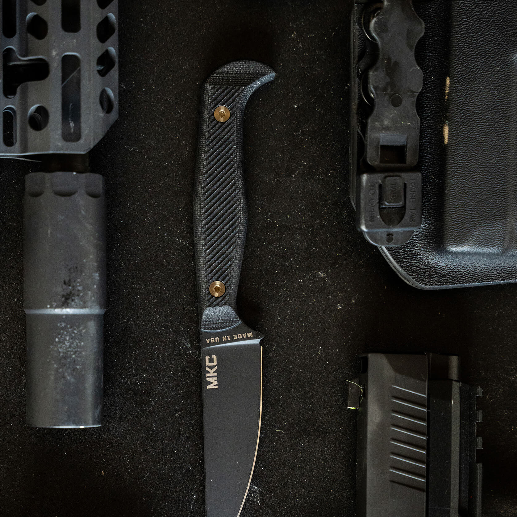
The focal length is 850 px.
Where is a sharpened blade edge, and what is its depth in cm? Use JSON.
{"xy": [251, 471], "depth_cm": 32.9}
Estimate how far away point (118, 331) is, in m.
0.34
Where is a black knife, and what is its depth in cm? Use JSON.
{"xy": [220, 302], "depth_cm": 32.7}
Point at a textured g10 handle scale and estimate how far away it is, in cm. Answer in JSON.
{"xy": [222, 181], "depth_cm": 32.5}
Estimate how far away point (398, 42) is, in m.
0.31
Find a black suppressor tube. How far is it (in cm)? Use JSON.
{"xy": [64, 297], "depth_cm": 30.6}
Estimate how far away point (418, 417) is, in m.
0.32
